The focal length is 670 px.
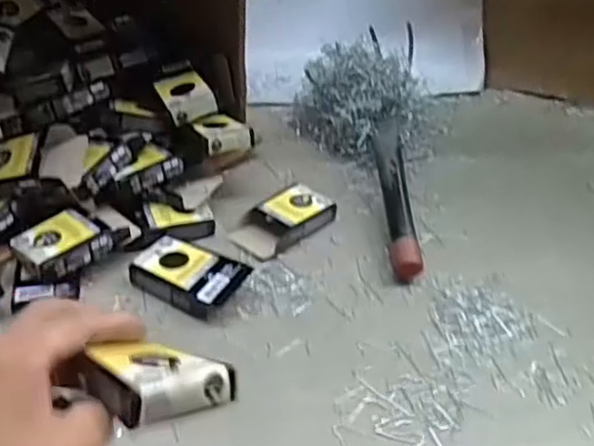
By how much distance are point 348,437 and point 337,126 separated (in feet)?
1.261

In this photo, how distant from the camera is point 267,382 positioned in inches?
20.11

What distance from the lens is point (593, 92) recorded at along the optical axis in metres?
0.940

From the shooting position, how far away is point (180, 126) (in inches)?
26.09

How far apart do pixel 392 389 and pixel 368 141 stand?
1.036 feet

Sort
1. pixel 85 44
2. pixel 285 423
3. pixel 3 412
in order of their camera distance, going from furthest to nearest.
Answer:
pixel 85 44 > pixel 285 423 > pixel 3 412

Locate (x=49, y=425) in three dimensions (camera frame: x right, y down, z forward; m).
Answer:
(-0.098, 0.080, 0.261)

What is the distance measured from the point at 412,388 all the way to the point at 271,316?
0.132m

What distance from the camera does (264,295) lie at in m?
0.585

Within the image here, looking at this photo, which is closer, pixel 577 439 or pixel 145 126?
pixel 577 439

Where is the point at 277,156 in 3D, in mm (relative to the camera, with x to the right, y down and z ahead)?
(-22, -77, 770)

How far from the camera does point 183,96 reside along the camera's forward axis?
65.4cm

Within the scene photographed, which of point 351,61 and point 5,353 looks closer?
point 5,353

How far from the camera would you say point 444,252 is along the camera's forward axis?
642 millimetres

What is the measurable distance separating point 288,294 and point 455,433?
184 mm

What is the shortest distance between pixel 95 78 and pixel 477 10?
522mm

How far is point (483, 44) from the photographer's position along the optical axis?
0.918 metres

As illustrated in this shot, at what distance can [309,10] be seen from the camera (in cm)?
94.6

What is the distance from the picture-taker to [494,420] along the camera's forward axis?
19.49 inches

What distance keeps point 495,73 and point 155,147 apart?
20.59 inches

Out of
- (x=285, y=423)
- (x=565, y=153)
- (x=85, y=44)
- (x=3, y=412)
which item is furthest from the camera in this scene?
(x=565, y=153)

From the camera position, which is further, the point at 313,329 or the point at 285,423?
the point at 313,329

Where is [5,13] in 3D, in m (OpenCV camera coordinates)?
(-0.364, -0.261, 0.823)
